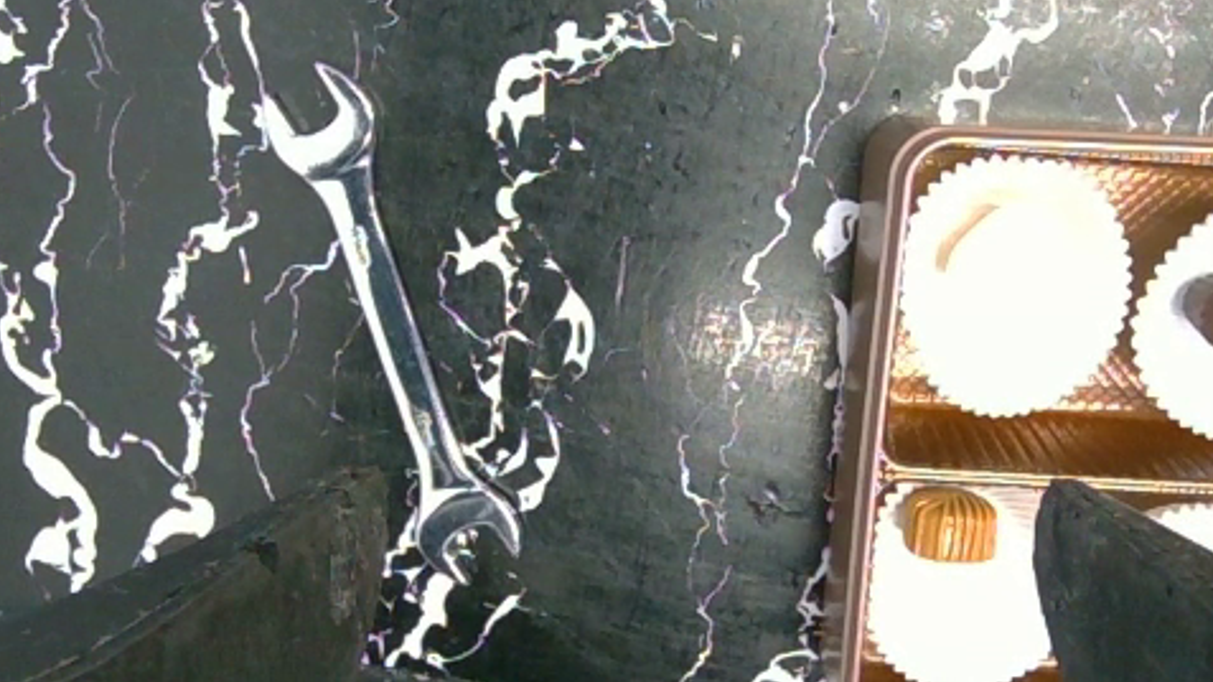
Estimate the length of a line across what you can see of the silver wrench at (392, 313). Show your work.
True size ≈ 14.0 cm
Edges: (323, 127), (472, 530)
Apparent size = sqrt((472 - 323)^2 + (530 - 127)^2) = 430 px
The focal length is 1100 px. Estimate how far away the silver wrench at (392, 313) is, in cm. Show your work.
Distance from the camera = focal length * true size / apparent size = 1100 * 14.0 / 430 = 35.8 cm
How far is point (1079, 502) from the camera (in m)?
0.132
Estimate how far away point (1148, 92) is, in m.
0.339
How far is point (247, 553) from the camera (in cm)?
10.8
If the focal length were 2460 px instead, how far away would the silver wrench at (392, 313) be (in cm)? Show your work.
Distance from the camera = focal length * true size / apparent size = 2460 * 14.0 / 430 = 80.1 cm
